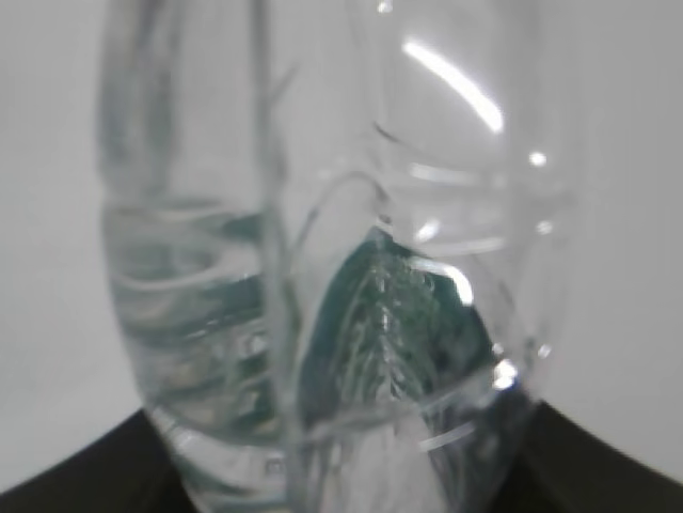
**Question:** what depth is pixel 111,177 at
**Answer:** approximately 30.2 centimetres

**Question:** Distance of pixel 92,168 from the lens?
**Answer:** approximately 29.6 centimetres

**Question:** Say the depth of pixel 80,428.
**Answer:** approximately 28.5 centimetres

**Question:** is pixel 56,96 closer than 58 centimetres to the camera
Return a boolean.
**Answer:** true

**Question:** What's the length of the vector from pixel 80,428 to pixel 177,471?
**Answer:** approximately 25.6 centimetres

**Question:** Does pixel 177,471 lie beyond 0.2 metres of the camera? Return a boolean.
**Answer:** false

